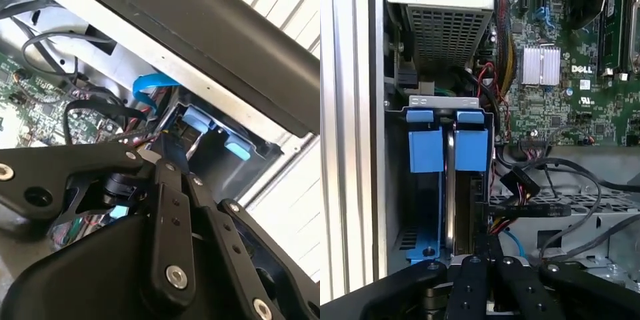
* **the perforated cage @ (613, 203) to the disk @ (451, 193) dist (mm):** 205
* **camera range to the disk @ (451, 193) (mm):** 178
* **which nearer the perforated cage @ (613, 203) or the spot at (468, 281):** spot at (468, 281)
* **lens-to-spot at (606, 57) distance (mm):** 317
* **the spot at (600, 21) vs the spot at (392, 199) closest:** spot at (392, 199)
